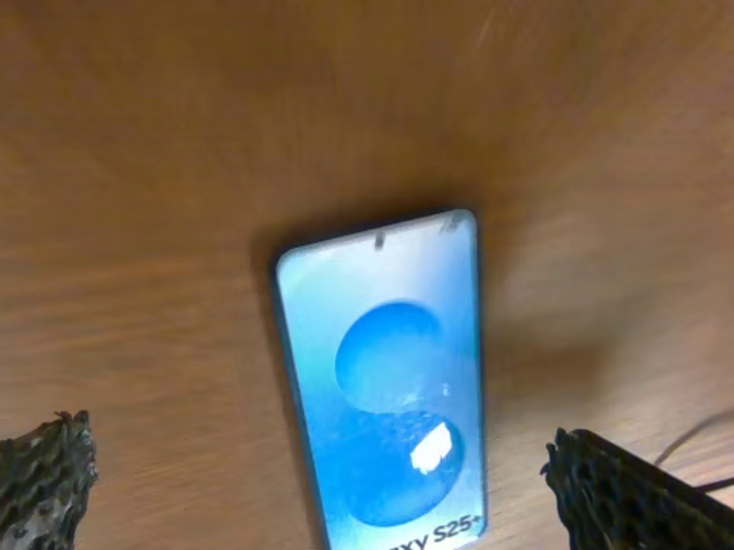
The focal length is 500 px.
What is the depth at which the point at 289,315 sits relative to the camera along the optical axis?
0.152m

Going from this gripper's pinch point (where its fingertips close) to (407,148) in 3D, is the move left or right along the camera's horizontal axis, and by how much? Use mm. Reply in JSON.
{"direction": "right", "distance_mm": 20}

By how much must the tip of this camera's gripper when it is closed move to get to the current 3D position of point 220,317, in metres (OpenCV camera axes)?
(-0.037, -0.021, 0.056)

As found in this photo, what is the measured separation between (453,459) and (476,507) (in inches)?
1.34

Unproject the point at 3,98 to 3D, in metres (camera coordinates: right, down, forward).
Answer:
(-0.087, -0.042, 0.112)

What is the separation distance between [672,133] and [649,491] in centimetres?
17.3

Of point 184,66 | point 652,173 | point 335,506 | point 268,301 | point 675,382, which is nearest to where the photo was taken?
point 184,66

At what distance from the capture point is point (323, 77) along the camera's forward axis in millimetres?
141

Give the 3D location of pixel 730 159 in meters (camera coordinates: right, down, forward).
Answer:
(0.154, -0.049, 0.221)

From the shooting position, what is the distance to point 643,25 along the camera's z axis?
181 mm

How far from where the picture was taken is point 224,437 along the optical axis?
0.541 ft

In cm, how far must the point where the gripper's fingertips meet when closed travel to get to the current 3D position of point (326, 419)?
7.6

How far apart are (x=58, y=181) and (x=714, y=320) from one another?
0.935 feet

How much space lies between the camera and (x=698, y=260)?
0.234 metres

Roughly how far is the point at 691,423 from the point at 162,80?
30.1 centimetres

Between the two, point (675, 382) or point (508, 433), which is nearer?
point (508, 433)

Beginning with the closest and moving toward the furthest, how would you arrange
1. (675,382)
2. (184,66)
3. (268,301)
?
(184,66), (268,301), (675,382)

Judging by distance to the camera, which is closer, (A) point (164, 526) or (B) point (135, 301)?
(B) point (135, 301)

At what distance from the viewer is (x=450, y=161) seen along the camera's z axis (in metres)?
0.167

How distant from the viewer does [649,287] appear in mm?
226

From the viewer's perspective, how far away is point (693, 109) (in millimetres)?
203

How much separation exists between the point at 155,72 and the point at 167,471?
124 millimetres

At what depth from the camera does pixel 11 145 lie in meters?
0.116

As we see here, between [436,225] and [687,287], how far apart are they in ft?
0.485

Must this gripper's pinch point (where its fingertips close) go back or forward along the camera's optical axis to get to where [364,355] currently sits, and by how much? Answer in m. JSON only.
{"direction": "forward", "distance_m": 0.072}

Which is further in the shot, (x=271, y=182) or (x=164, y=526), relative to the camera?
(x=164, y=526)

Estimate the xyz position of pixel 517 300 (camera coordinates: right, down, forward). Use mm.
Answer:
(58, 10, 198)
